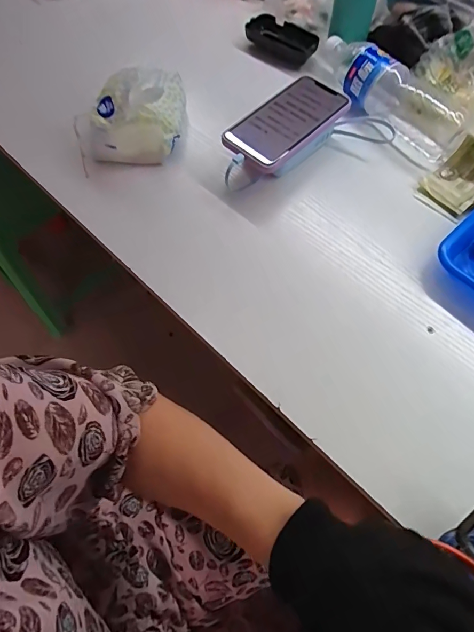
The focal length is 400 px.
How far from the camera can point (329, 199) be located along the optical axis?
0.568 metres

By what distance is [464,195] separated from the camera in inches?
18.79

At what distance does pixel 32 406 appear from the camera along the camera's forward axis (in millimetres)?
218

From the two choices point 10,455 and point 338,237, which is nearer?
point 10,455

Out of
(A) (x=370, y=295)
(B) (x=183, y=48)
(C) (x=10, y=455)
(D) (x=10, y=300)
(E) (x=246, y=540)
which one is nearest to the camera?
(C) (x=10, y=455)

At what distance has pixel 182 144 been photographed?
513 mm

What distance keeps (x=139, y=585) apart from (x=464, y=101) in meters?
0.667

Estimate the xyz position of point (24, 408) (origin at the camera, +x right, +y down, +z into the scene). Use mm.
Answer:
(-113, 49, 211)

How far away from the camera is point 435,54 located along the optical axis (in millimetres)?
514

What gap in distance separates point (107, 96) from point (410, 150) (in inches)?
15.35

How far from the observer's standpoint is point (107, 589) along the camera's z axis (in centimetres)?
37.1

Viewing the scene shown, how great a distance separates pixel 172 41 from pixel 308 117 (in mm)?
407

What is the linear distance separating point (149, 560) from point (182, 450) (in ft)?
0.738

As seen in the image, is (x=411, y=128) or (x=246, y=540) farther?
(x=411, y=128)

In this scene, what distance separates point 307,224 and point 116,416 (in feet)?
0.994

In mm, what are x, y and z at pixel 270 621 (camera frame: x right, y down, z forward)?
(51, 463, 601)

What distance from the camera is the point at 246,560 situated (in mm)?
428

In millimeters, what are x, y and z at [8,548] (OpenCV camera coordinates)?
(-130, 132, 225)

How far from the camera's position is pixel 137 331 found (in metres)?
1.446

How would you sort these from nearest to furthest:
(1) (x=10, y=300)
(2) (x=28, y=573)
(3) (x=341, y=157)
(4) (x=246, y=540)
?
(2) (x=28, y=573), (4) (x=246, y=540), (3) (x=341, y=157), (1) (x=10, y=300)

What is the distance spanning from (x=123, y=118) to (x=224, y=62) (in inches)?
20.82

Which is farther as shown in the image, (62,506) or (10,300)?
(10,300)

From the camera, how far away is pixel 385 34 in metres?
0.602
